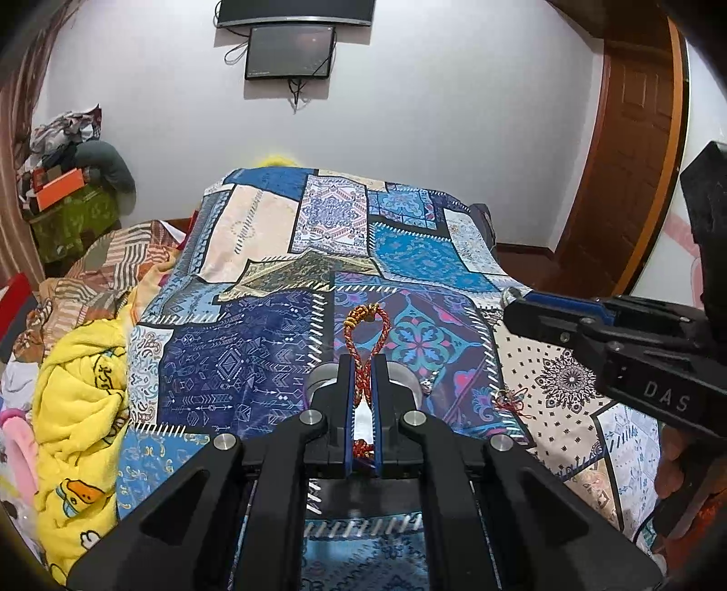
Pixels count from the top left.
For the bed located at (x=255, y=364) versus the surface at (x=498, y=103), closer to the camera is the bed located at (x=255, y=364).
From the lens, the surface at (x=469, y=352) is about 0.30 m away.
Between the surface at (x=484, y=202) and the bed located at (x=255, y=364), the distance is 1.79 m.
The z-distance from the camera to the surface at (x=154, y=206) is 1.20 m.
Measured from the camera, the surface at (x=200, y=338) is 0.29 m away.
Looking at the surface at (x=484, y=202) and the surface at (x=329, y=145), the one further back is the surface at (x=484, y=202).
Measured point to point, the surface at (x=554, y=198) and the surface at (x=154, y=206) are 2.71 m apart.
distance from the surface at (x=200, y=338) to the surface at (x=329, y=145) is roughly 1.27 m
